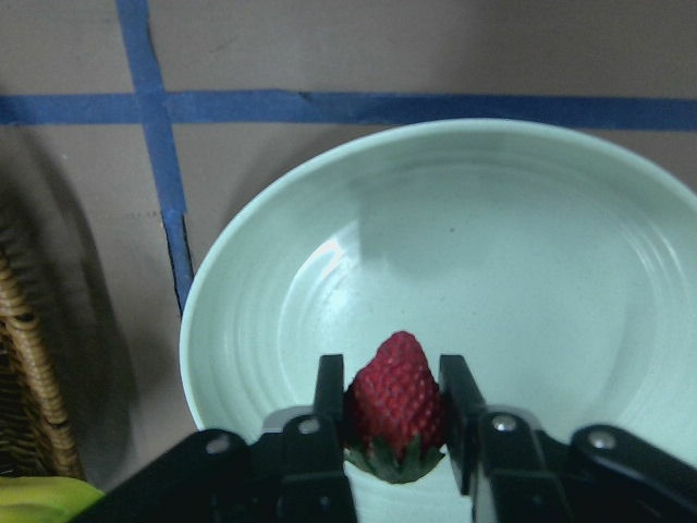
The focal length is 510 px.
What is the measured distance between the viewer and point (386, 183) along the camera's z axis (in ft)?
0.503

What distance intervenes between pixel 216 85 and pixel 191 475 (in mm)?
112

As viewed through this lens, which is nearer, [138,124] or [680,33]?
[680,33]

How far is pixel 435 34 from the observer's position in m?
0.144

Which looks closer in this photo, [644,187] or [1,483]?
[644,187]

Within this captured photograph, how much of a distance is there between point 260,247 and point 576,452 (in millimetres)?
106

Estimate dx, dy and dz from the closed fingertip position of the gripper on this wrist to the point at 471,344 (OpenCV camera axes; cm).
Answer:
(3.1, -0.7, 3.1)

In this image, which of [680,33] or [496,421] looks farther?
[680,33]

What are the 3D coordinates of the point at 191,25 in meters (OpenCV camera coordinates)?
(-0.048, -0.068, 0.148)

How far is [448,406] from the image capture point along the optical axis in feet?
0.456

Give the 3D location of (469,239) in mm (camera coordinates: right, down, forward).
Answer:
(37, -7, 168)

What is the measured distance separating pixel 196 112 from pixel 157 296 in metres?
0.076

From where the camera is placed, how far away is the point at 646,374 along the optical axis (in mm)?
187

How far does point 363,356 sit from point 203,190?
0.278 ft

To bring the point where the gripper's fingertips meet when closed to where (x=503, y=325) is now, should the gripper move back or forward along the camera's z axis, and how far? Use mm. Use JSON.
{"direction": "forward", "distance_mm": 26}

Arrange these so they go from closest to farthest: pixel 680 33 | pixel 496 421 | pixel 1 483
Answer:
pixel 496 421, pixel 680 33, pixel 1 483

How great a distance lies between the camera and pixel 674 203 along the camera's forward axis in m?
0.140

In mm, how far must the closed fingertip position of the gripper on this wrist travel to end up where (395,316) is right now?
32

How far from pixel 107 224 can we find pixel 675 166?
0.627ft

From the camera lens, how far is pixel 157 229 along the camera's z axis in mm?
182

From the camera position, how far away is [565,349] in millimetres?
188

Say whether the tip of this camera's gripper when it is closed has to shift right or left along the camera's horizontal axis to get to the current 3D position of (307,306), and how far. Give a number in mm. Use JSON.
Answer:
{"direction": "left", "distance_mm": 29}

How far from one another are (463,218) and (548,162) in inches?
1.24

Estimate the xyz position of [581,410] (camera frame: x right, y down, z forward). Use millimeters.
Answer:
(88, 59, 201)

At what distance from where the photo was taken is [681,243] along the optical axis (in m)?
0.152

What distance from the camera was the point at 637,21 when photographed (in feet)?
0.456

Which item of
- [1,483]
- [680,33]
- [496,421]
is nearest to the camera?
[496,421]
